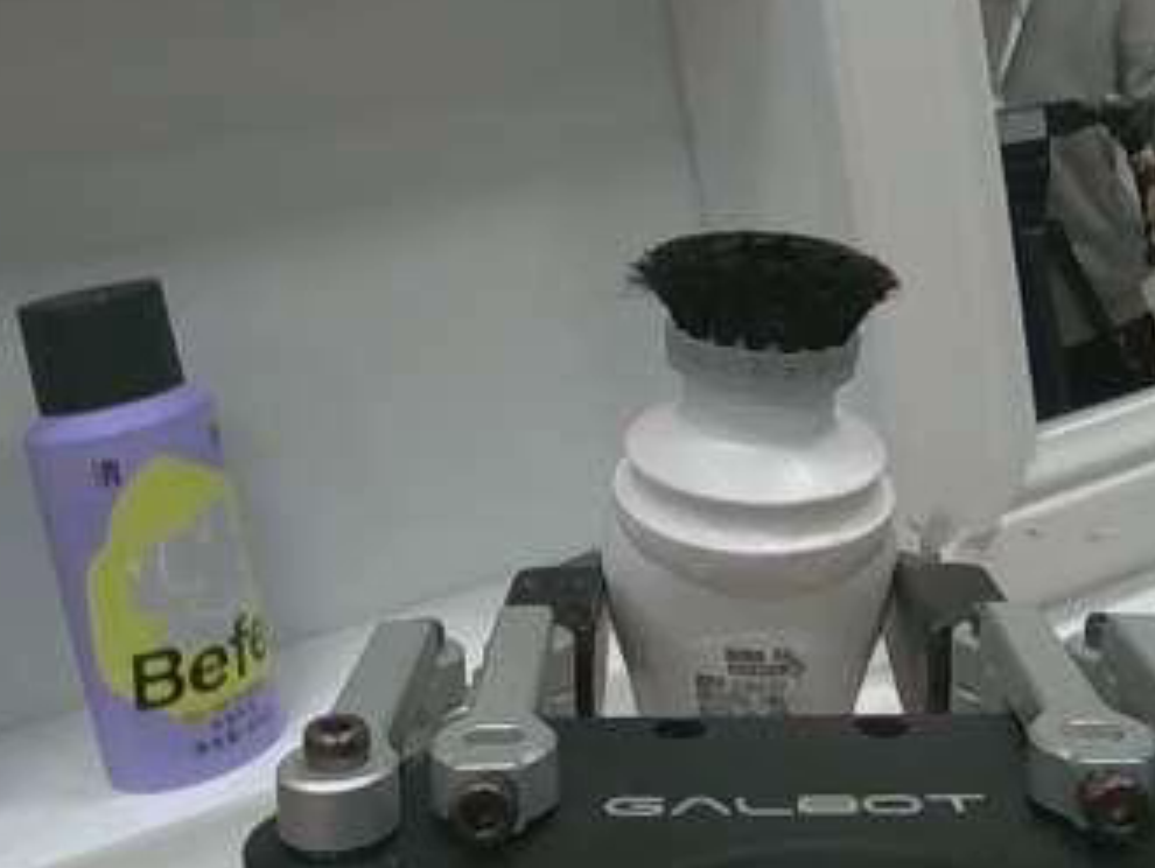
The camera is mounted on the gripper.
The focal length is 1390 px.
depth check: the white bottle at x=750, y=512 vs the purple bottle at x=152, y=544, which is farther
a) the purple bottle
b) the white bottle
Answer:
a)
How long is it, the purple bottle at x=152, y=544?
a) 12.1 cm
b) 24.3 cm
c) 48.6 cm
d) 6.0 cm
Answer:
a)
